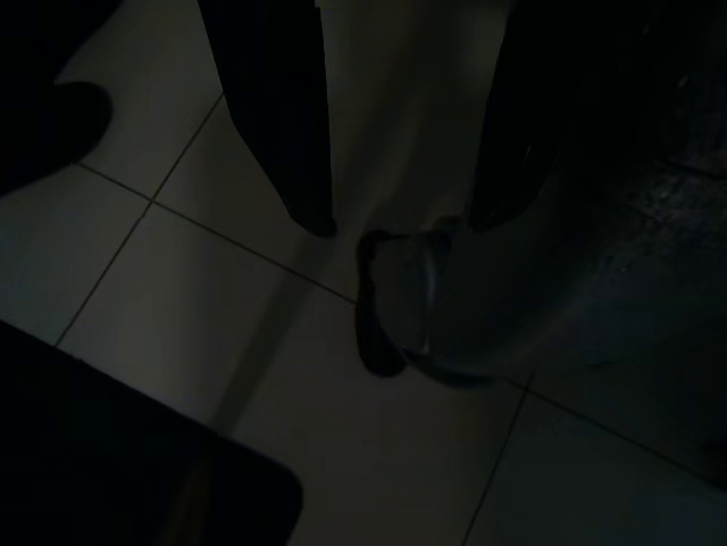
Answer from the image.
Relative to the camera, point x=199, y=477 sits at a depth of 21 inches.
The Euclidean distance from point x=199, y=477 to point x=82, y=163 measures 19 inches.
Measured from the camera, the closer of point x=694, y=47 and point x=168, y=386 is point x=694, y=47.
As far as I can tell, point x=248, y=317 is 24 inches from the camera.
Ranking point x=82, y=163 and point x=581, y=312 by depth, the farther comes out as point x=82, y=163.
Point x=248, y=380 sits 23 inches from the camera.
